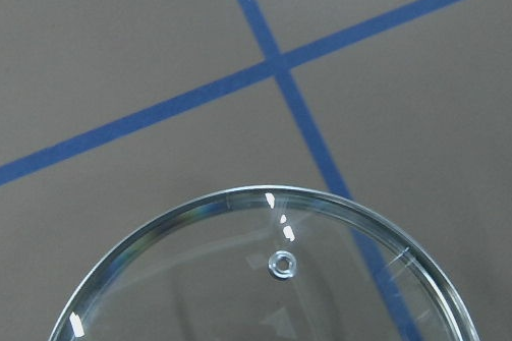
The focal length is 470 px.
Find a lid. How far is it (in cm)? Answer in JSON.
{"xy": [260, 300], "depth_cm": 24.9}
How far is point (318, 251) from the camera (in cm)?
25.1
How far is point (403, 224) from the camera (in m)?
0.27
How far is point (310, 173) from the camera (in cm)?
26.7
